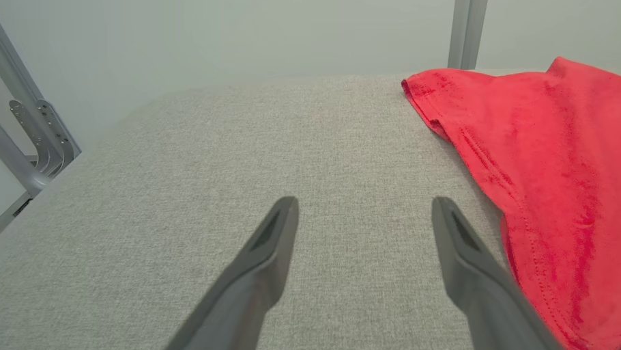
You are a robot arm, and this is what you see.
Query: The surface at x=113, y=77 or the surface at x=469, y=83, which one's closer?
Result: That's the surface at x=469, y=83.
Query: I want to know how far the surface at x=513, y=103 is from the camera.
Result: It's roughly 12.3 in from the lens.
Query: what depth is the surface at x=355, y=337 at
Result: It's 6.8 in away.
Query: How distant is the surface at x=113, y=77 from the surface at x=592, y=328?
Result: Looks like 38.4 in.
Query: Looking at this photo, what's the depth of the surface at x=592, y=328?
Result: The surface at x=592, y=328 sits about 5.5 in away.
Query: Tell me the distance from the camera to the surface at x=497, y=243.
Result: Looks like 7.8 in.
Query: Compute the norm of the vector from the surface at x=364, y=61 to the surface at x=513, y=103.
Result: About 19.3 in.
